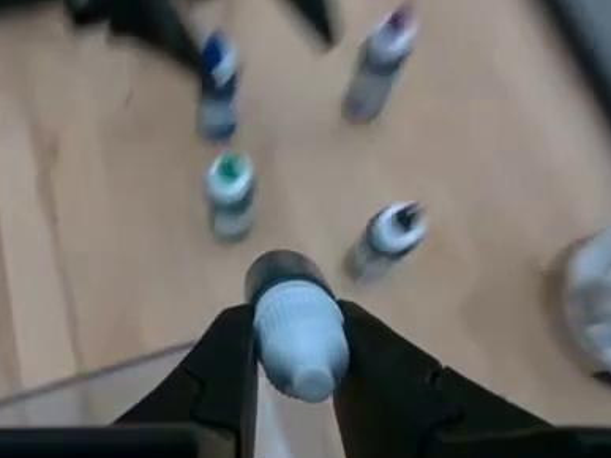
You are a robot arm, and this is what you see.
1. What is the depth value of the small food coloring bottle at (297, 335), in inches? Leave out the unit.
3.4
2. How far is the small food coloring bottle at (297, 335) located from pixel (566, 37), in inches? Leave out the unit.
21.2
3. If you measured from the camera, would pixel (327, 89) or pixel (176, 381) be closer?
pixel (176, 381)
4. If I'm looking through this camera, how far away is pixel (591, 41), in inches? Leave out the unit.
19.9
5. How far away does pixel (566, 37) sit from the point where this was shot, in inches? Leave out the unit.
20.6
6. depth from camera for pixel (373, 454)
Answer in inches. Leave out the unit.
3.1
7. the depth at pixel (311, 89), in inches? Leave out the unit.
18.7
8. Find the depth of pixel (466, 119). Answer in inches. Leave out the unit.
19.0
